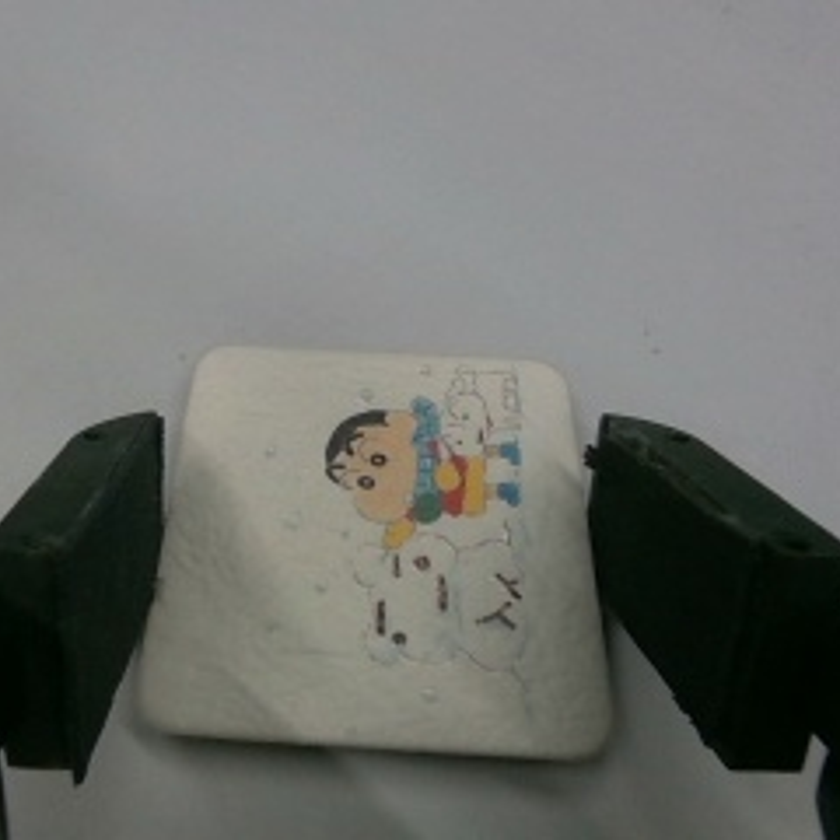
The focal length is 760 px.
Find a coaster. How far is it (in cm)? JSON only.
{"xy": [372, 614], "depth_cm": 9.7}
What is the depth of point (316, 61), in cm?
16.8
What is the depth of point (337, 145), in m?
0.15
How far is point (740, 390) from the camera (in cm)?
12.3
